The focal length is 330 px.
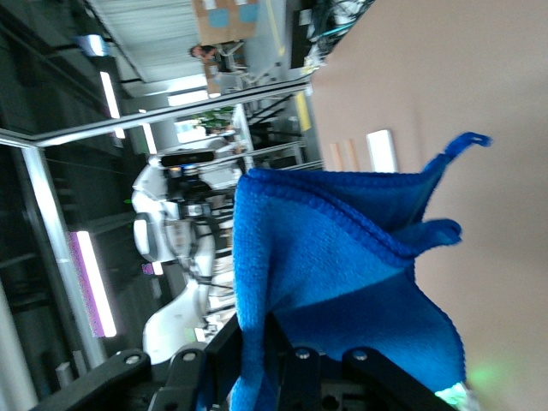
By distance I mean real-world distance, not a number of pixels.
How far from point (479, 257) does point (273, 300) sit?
68.6 centimetres

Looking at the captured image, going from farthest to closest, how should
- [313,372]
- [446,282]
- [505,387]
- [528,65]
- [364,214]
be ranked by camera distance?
1. [446,282]
2. [505,387]
3. [528,65]
4. [364,214]
5. [313,372]

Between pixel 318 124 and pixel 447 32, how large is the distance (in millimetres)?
889

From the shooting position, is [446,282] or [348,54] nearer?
[446,282]

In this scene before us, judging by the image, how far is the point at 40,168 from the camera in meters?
1.298

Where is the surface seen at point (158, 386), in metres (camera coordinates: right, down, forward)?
(-0.036, 0.056, 0.101)

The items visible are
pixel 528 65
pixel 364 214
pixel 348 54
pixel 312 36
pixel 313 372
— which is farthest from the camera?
pixel 312 36

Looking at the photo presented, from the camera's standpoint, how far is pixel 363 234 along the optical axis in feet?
0.428

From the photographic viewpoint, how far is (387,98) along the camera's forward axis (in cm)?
88.5

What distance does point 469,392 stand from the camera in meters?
0.793

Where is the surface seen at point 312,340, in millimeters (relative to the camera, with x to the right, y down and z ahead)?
(15, 58, 143)

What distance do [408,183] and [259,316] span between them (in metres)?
0.080

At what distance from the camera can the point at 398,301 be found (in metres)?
0.148

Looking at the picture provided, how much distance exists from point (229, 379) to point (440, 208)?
0.762m

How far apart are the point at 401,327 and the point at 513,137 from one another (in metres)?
0.543

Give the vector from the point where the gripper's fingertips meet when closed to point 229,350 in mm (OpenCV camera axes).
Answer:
(-7, -6, -39)

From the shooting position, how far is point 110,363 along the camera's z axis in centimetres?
10.8

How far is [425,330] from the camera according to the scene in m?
0.147

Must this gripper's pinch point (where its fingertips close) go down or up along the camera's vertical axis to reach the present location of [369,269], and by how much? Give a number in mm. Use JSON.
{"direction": "up", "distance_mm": 34}

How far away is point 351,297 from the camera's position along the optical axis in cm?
14.5

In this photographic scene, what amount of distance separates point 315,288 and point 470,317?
0.771 metres

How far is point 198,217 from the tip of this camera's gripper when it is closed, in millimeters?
403

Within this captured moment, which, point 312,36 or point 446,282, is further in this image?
point 312,36

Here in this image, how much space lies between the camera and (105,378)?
10.1cm

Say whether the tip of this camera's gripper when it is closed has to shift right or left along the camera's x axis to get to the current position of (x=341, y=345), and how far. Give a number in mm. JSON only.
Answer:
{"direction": "right", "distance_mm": 39}

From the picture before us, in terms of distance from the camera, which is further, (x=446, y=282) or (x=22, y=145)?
(x=22, y=145)

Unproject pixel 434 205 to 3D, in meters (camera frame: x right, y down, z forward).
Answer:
(0.380, -0.002, 0.791)
